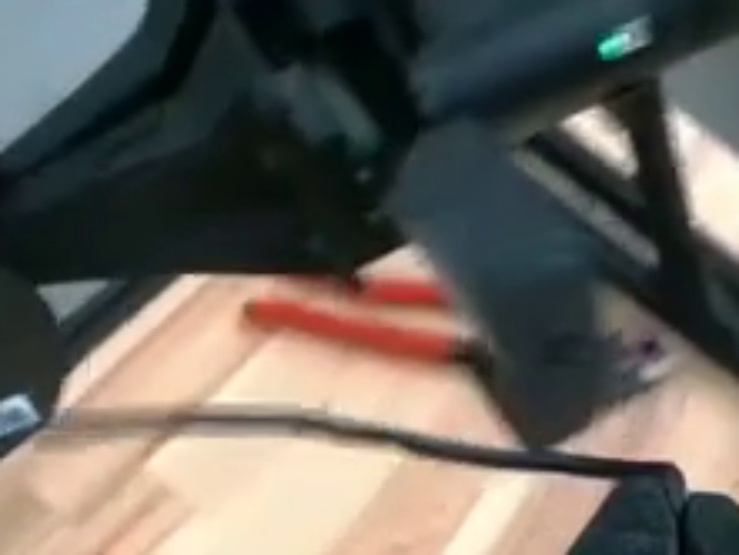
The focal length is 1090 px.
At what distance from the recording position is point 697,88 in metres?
2.033

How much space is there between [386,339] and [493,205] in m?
0.402

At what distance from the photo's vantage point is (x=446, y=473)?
53.6 cm

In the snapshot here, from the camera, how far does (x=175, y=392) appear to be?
1.707 ft

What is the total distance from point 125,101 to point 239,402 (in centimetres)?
31.4

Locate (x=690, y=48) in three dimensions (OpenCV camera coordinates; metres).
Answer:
(0.070, -0.050, 0.232)

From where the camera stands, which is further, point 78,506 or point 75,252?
point 78,506

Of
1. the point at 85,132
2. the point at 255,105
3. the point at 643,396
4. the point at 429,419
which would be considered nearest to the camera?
the point at 255,105

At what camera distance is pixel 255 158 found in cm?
21.3

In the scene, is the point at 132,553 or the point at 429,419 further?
the point at 429,419

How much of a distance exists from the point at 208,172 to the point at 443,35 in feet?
0.170

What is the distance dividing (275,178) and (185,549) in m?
0.303

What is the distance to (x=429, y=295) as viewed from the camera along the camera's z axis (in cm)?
58.4

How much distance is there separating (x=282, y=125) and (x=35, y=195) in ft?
0.170

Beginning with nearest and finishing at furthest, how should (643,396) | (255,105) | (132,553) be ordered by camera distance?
1. (255,105)
2. (132,553)
3. (643,396)

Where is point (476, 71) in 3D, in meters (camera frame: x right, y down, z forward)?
(0.021, -0.039, 0.211)

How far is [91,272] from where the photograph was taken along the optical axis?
9.04 inches

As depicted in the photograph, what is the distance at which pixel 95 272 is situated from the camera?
230 millimetres

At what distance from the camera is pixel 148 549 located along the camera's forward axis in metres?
0.474

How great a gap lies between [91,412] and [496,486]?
0.630 feet

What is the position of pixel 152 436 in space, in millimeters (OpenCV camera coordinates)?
(-94, 71, 504)

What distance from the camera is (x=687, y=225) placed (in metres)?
0.598

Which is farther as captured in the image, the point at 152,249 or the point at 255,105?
the point at 152,249
